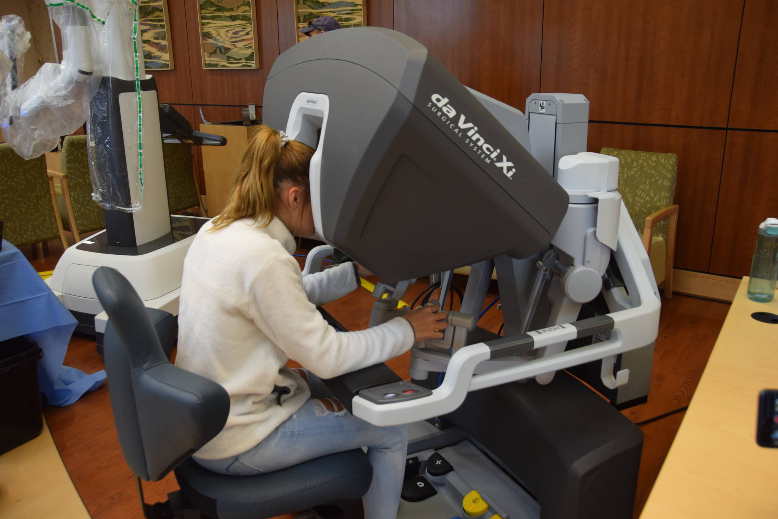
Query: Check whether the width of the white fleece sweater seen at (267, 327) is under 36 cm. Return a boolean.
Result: false
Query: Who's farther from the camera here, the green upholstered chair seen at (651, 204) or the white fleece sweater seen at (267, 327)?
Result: the green upholstered chair
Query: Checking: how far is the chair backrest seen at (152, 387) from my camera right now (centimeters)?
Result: approx. 207.1 cm
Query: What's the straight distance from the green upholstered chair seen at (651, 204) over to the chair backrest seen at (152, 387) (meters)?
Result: approx. 3.128 m
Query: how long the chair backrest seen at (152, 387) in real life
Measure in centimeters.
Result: approx. 51.1 cm
